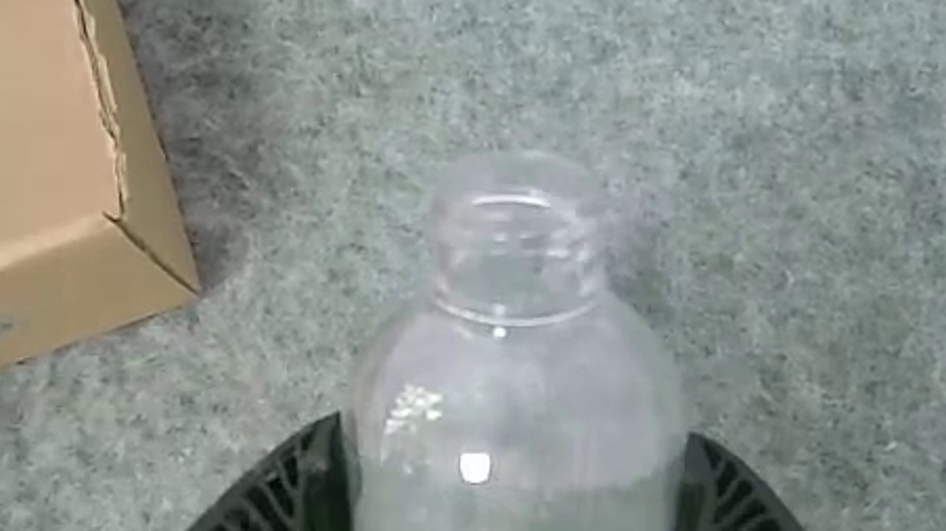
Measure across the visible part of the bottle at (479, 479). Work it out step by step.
Physical span ≈ 4.3 cm
Endpoints: (358, 479), (677, 479)
Span in pixels = 677 − 358 = 319 px
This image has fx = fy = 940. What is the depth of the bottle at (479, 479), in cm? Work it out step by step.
Distance = focal length × physical span ÷ span in pixels = 940 × 4.3 ÷ 319 = 12.7 cm
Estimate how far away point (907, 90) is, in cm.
25.3
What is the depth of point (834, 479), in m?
0.222
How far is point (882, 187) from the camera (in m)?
0.245
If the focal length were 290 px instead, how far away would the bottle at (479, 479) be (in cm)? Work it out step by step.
Distance = focal length × physical span ÷ span in pixels = 290 × 4.3 ÷ 319 = 3.9 cm
